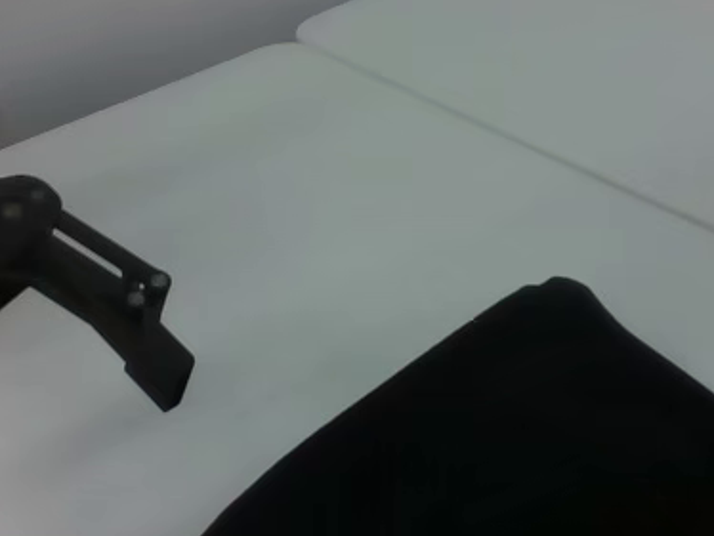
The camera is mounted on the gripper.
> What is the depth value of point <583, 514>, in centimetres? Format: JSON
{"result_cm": 39.4}
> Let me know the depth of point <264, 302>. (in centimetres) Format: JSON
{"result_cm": 55.3}
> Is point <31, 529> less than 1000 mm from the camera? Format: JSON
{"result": true}
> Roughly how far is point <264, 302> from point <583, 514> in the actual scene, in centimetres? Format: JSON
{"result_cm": 21.1}
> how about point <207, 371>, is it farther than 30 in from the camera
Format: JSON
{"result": false}
